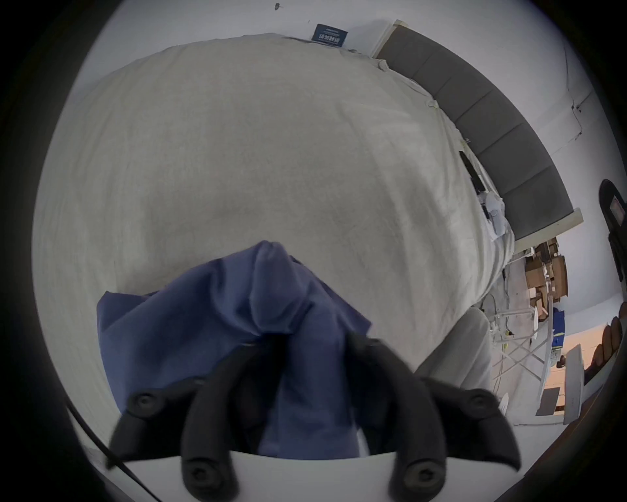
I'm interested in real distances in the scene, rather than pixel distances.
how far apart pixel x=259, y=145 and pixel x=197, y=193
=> distance from pixel x=259, y=145 to pixel x=197, y=193 is roughly 3.7 inches
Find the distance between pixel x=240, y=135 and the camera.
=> In camera coordinates, pixel x=240, y=135 has a depth of 7.5 inches.
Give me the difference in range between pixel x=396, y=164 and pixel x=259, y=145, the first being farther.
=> The camera's distance to pixel x=396, y=164 is greater than its distance to pixel x=259, y=145 by 3.0 inches.
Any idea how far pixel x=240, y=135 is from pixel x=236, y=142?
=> The Euclidean distance from pixel x=240, y=135 to pixel x=236, y=142 measures 0.5 inches.
